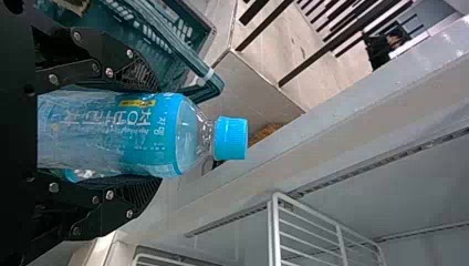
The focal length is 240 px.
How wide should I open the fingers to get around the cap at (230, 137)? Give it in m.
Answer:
0.026 m
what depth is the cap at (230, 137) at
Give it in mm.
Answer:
185 mm
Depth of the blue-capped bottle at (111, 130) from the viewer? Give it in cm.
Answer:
17.1 cm
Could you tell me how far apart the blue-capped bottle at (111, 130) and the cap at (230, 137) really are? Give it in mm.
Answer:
86 mm
